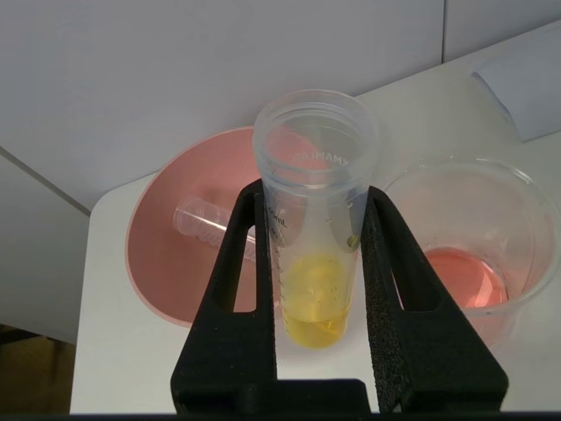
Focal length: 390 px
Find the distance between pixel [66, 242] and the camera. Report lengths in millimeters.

about 485 millimeters

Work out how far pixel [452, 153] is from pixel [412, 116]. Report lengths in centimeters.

about 5.3 centimeters

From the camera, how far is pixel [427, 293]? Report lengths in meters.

about 0.085 meters

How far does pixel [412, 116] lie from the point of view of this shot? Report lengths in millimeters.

about 344 millimeters

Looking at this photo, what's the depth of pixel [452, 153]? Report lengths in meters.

about 0.313 meters

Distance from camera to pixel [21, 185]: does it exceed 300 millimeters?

yes

